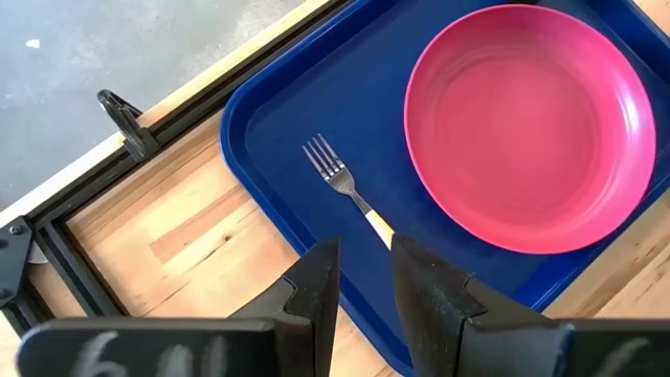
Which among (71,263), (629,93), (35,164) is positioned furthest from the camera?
(35,164)

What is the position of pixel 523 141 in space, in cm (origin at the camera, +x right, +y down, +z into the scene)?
(19.6, -5.2, 35.4)

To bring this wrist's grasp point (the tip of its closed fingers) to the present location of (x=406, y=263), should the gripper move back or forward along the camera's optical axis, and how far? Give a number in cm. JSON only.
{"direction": "back", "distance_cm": 2.1}

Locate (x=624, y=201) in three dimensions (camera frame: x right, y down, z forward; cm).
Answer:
(27.9, 1.0, 32.5)

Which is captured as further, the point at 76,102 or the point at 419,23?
the point at 76,102

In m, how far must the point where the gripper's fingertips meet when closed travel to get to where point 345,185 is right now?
0.235

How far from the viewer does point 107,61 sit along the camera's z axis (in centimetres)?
123.0

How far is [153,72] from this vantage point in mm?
1233

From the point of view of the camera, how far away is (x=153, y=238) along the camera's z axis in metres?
0.334

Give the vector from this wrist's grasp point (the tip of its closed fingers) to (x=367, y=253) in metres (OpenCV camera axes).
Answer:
(0.020, 0.043, 0.229)

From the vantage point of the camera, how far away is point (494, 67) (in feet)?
1.193

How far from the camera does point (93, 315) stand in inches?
11.92

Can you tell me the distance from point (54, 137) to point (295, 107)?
126.4 cm

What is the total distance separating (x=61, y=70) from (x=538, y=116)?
153.1 cm

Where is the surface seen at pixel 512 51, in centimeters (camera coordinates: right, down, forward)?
(19.0, -15.1, 36.4)

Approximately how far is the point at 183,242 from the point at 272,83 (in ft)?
0.600

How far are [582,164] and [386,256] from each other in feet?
0.751

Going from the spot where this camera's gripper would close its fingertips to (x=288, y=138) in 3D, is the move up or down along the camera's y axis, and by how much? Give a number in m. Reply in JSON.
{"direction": "up", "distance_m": 0.073}

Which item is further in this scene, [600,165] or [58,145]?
[58,145]

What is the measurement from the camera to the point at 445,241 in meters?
0.343

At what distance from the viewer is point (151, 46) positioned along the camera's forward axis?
1246 millimetres

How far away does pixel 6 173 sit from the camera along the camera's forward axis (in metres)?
1.156

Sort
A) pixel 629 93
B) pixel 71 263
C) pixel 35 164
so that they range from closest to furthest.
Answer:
pixel 71 263 → pixel 629 93 → pixel 35 164

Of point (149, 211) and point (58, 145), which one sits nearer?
point (149, 211)

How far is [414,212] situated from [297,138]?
0.463ft

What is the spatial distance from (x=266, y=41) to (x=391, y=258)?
0.259 m

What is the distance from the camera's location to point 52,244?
0.312 metres
